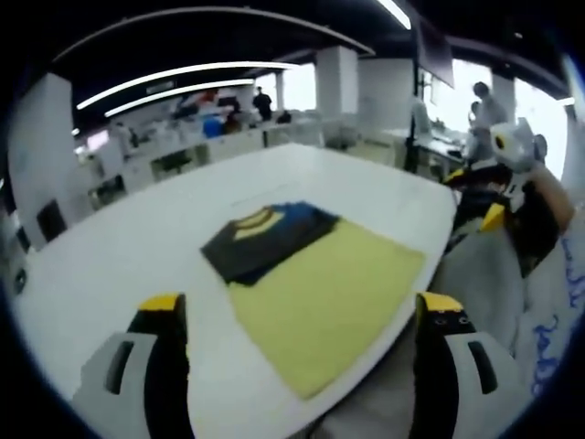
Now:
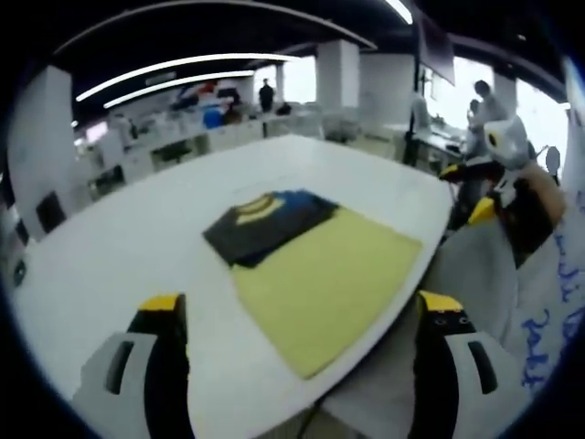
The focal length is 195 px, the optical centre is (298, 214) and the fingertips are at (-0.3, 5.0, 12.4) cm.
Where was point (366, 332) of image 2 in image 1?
[367, 350]
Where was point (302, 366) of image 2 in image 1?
[301, 386]
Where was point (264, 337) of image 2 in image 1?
[262, 357]
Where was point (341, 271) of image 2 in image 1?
[342, 287]
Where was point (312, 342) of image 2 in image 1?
[311, 362]
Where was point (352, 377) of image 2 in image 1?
[353, 396]
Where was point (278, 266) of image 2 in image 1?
[277, 283]
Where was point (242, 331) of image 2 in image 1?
[240, 350]
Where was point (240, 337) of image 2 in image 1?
[238, 355]
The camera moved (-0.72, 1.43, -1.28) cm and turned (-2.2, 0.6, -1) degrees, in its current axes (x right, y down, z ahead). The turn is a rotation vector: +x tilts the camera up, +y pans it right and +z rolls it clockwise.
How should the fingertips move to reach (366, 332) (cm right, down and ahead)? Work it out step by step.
In image 1: (367, 350)
Lens distortion: too large to triangulate
Depth ≈ 24.3 cm
Right of the camera ≈ 10.2 cm
Down from the camera ≈ 17.8 cm
From the fingertips = (right, down, depth) − fingertips = (10.2, 17.8, 24.3) − (-0.3, 5.0, 12.4) = (10.5, 12.8, 11.9) cm
Would the fingertips close on that exact spot? no
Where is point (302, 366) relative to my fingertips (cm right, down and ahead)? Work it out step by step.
In image 1: (301, 386)
Lens distortion: too large to triangulate
Depth ≈ 20.3 cm
Right of the camera ≈ 0.5 cm
Down from the camera ≈ 20.3 cm
From the fingertips = (right, down, depth) − fingertips = (0.5, 20.3, 20.3) − (-0.3, 5.0, 12.4) = (0.8, 15.3, 7.9) cm
Would the fingertips close on that exact spot? no
